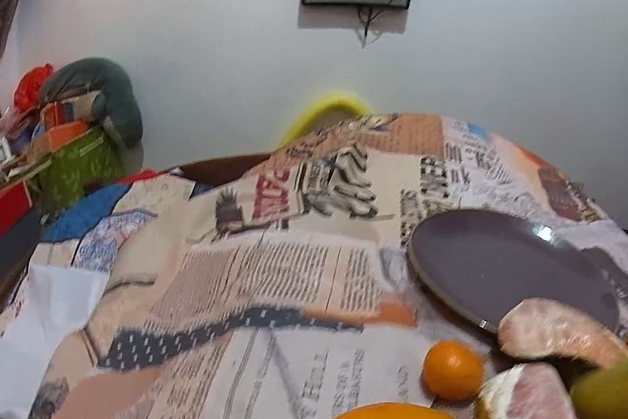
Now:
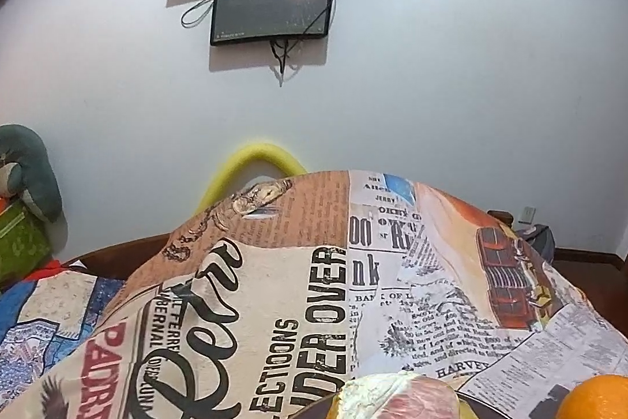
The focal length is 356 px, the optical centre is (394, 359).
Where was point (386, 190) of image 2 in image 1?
[469, 132]
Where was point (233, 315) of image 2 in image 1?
[367, 184]
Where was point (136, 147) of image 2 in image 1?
[223, 88]
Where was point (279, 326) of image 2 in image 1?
[403, 194]
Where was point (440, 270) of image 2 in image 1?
[514, 182]
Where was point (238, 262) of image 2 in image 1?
[365, 156]
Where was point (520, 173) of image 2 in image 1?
[572, 148]
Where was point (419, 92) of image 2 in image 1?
[486, 66]
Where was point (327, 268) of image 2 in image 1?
[433, 169]
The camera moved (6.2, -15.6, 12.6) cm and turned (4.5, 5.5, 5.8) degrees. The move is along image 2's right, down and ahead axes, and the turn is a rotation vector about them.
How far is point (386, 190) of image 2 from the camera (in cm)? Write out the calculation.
Match in image 1: (469, 132)
Lens distortion: too large to triangulate
Depth by eye: about 53.3 cm
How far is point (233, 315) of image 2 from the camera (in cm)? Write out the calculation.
Match in image 1: (367, 184)
Lens distortion: too large to triangulate
Depth by eye: about 34.0 cm
